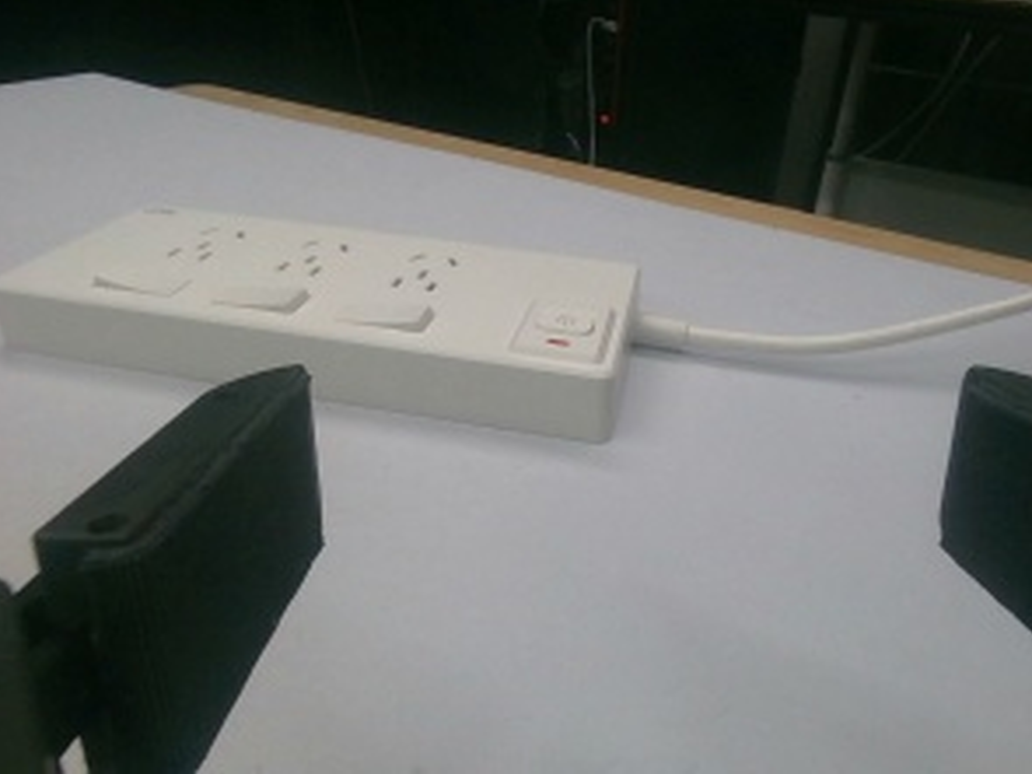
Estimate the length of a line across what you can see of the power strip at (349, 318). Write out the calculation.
Real span ≈ 21.8 cm
Edges: (6, 274), (623, 354)
Span in the image = sqrt((623 - 6)^2 + (354 - 274)^2) = 622 px
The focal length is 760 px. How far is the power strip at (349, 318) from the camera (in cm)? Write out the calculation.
Distance = focal length * real span / span in the image = 760 * 21.8 / 622 = 26.6 cm
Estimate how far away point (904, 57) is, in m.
1.780
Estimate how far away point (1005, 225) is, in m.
1.524
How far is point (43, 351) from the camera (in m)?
0.265
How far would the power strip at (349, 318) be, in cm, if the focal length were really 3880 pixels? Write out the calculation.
Distance = focal length * real span / span in the image = 3880 * 21.8 / 622 = 136.0 cm
